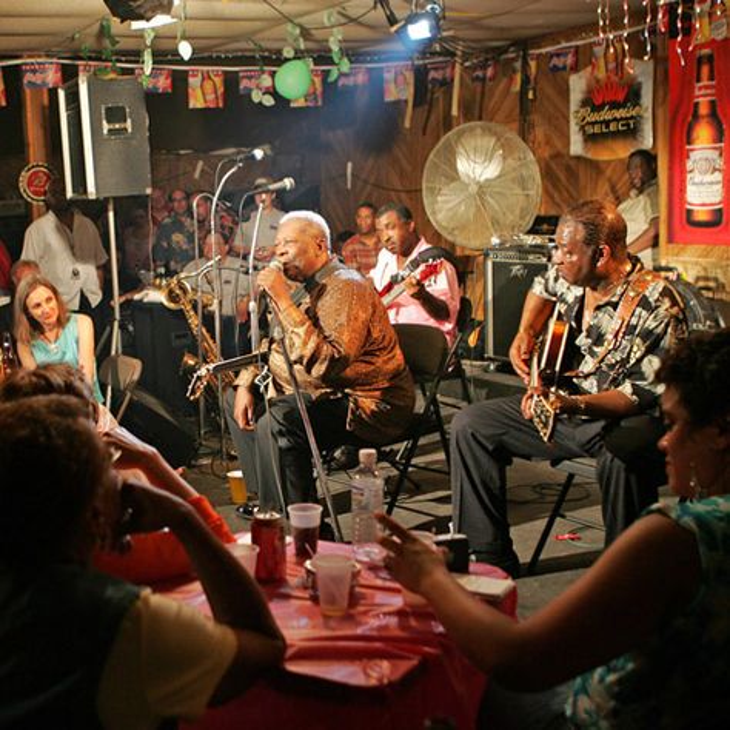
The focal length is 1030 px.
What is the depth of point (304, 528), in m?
2.498
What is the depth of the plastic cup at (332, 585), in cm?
211.3
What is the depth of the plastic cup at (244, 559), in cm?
228.5
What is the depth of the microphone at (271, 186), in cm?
428.5
